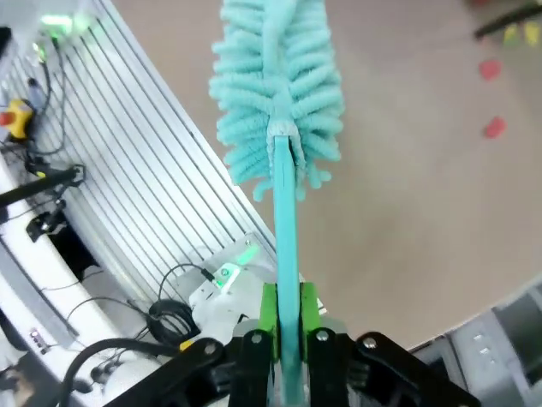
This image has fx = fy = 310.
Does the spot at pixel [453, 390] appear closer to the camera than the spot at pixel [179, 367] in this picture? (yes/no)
Yes
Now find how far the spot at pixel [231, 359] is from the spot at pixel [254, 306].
About 43.8 centimeters.
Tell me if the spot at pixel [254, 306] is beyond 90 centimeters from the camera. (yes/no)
No
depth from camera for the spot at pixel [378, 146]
Roughly 37.7 centimeters.
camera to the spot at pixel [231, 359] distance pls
Looks like 9.7 centimeters.
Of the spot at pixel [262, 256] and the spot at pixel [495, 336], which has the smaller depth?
It looks like the spot at pixel [262, 256] is nearer.
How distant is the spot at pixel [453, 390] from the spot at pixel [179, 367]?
Estimated: 8.7 centimeters.
